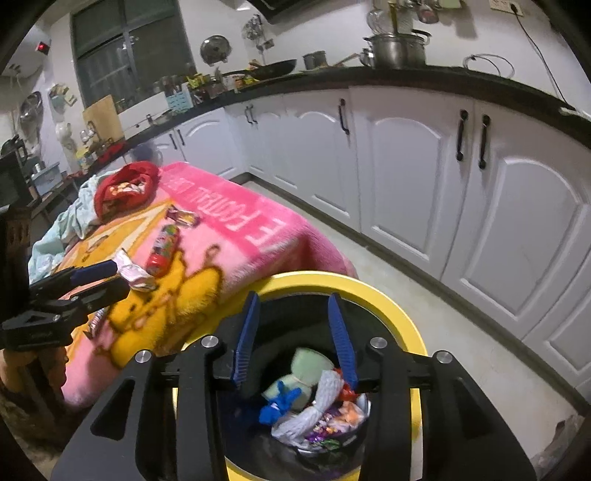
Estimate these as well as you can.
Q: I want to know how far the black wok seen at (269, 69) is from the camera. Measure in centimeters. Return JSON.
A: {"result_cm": 107.7}
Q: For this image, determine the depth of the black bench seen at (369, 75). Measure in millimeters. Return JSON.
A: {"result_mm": 467}
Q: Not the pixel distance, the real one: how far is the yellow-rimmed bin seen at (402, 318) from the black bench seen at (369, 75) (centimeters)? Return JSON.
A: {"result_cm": 59.7}
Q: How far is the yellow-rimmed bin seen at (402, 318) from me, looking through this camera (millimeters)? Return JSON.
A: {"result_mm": 210}
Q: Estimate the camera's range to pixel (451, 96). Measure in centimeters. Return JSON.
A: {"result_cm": 33.0}
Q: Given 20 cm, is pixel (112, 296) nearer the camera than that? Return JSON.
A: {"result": true}
